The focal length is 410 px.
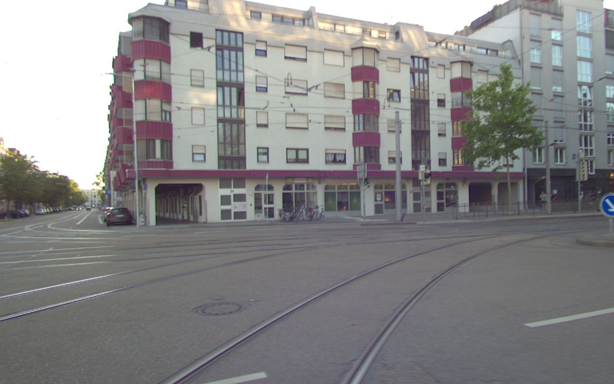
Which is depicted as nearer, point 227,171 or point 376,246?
point 376,246

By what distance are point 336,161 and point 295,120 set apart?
190 inches

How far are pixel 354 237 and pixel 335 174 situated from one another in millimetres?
18256

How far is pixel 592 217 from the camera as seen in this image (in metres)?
22.0

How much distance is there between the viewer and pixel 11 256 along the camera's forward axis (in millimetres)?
13208

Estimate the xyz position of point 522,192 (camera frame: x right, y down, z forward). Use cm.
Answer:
(2268, 3, 4172)

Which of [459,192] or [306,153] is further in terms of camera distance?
[459,192]

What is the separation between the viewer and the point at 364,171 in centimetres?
3151

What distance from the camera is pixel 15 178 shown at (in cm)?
7492

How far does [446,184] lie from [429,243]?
3170 cm

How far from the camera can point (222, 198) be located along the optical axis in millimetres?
31553

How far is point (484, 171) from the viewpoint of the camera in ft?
127

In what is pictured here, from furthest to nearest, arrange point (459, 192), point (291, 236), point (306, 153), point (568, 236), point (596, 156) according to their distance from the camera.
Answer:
point (596, 156) > point (459, 192) > point (306, 153) > point (291, 236) > point (568, 236)

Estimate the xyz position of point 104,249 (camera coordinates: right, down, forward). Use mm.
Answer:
(-6827, 1893, 14161)

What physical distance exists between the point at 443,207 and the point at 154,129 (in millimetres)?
27915

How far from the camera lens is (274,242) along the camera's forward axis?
14.2 m

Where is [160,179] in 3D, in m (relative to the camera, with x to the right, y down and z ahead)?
(-10.57, -0.88, 30.12)

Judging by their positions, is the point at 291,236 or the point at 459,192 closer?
the point at 291,236

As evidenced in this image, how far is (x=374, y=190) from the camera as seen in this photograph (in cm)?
3606

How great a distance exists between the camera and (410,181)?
3713cm

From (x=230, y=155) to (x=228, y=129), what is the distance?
288 centimetres

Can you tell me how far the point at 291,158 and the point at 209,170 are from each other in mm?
7023

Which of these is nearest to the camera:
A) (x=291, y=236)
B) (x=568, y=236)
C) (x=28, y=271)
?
(x=28, y=271)
